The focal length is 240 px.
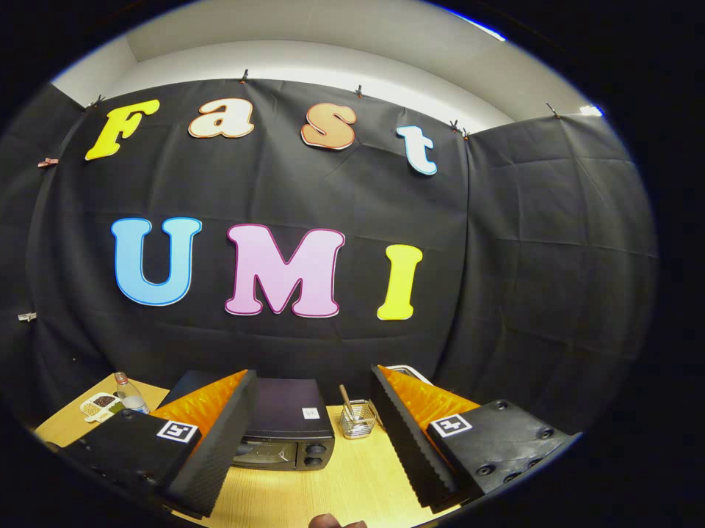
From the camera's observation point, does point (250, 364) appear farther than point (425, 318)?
No

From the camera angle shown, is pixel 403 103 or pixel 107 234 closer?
pixel 107 234

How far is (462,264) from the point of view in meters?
0.95

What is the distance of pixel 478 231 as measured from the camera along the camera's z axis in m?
0.95

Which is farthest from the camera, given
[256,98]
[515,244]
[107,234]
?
[515,244]

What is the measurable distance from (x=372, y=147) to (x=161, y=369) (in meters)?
1.19

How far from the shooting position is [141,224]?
52.7 cm

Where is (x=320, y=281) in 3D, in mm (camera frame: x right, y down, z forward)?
(-97, 61, 733)

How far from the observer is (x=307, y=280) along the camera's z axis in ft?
2.36

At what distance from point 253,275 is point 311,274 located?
17.3 centimetres

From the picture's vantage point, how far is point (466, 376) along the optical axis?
0.87 meters

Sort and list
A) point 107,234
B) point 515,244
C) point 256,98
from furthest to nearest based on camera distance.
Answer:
point 515,244 > point 256,98 > point 107,234

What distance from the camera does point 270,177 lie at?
677mm

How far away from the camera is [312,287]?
0.72 m

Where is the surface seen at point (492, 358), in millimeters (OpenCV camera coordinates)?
(608, 436, 813)

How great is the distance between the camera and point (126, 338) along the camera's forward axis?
49.5 cm

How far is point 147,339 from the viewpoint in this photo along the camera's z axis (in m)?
0.53

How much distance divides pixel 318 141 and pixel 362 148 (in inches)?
6.45

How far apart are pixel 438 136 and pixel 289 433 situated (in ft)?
4.23

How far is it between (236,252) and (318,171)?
1.306 feet

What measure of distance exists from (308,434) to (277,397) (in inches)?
4.99

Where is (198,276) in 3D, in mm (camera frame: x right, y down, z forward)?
(-448, 38, 603)
